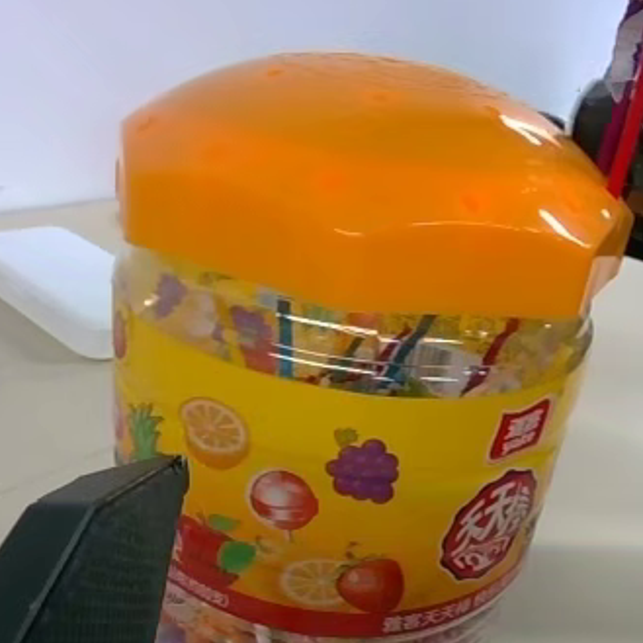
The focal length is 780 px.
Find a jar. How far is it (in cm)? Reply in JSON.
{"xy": [356, 438], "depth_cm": 17.8}
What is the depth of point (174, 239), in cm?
16.9
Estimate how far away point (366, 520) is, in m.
0.192
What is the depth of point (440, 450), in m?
0.185
